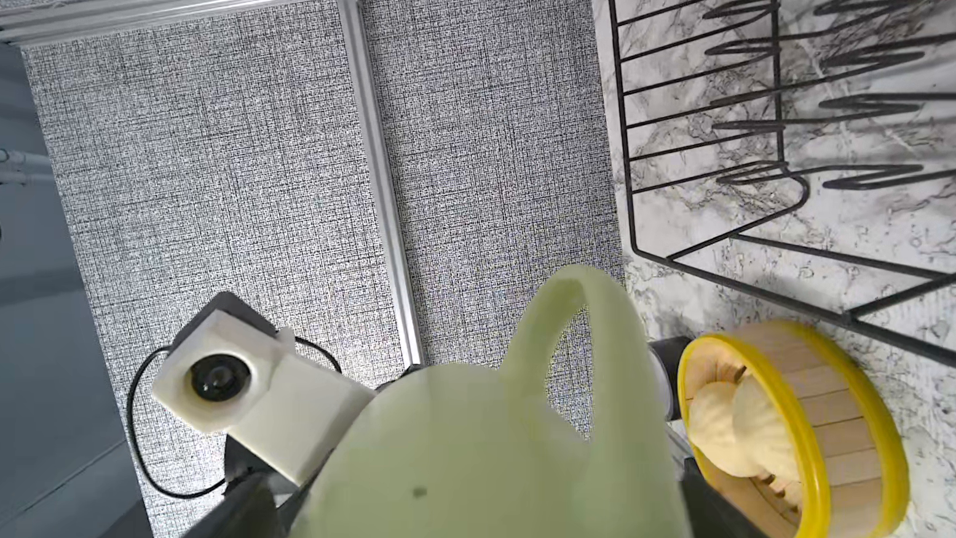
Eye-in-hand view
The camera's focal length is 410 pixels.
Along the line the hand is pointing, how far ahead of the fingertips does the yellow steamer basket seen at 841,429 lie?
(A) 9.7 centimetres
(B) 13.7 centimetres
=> B
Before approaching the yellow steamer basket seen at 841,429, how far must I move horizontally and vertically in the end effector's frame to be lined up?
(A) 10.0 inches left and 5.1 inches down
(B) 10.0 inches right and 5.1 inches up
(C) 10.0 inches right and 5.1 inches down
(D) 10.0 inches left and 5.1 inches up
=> C
